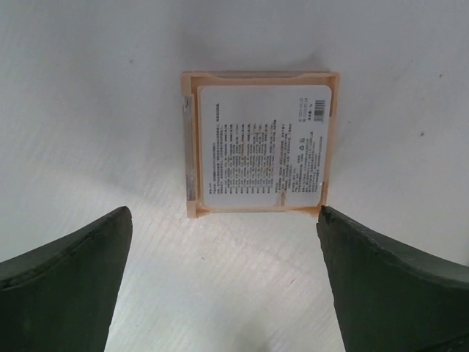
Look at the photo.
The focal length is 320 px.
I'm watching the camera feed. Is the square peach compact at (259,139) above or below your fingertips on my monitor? In the picture, the square peach compact at (259,139) is above the fingertips.
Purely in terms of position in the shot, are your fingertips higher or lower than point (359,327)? The fingertips are higher in the shot.
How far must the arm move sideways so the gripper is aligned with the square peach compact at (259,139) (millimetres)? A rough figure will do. Should be 18 mm right.
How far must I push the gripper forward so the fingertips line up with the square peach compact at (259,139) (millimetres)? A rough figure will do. Looks like 33 mm.
